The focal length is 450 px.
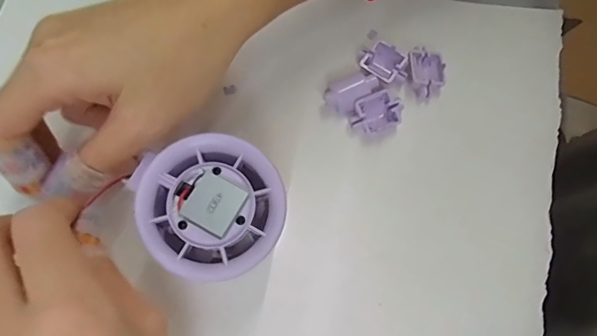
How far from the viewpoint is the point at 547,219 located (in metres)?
0.22

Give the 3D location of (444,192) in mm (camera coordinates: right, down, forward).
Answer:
(77, 13, 236)

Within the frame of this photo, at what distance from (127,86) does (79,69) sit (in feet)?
0.06

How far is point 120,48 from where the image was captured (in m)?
0.17

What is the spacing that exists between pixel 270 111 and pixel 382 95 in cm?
6.2

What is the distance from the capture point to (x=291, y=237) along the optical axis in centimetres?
23.1

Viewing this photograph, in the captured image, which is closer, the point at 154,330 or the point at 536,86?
the point at 154,330

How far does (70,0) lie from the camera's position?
0.26m

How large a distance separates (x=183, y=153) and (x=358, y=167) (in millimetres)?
96

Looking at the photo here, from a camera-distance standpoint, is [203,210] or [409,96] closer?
[203,210]

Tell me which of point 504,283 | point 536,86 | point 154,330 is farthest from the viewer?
point 536,86

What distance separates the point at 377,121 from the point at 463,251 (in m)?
0.08

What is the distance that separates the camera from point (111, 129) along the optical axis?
0.597 feet

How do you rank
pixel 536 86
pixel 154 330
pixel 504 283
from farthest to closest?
pixel 536 86, pixel 504 283, pixel 154 330

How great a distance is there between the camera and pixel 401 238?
232 mm

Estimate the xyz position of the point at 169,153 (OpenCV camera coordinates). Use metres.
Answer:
(-0.053, -0.006, 0.185)

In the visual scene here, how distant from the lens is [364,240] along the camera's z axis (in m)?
0.23

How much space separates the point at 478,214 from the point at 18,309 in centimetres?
20.2

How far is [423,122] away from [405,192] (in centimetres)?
4.0

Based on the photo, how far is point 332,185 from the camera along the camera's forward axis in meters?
0.24

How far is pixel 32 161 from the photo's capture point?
7.49 inches

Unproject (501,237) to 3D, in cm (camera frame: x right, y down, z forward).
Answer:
(10.2, 3.5, 22.6)

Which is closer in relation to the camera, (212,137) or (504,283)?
(212,137)
